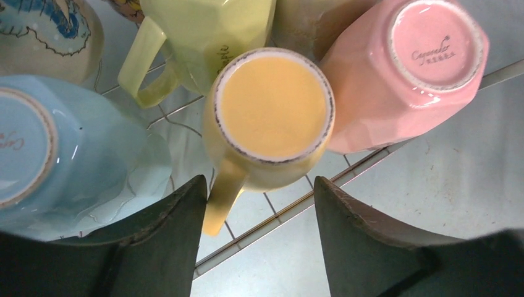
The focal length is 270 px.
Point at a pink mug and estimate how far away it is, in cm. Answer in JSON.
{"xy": [403, 64], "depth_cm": 11.8}
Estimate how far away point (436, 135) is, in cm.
29.7
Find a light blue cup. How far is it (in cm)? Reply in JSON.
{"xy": [86, 163], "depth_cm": 10.7}
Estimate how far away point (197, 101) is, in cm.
26.2
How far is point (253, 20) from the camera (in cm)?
12.2
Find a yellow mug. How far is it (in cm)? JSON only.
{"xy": [268, 117], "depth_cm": 11.2}
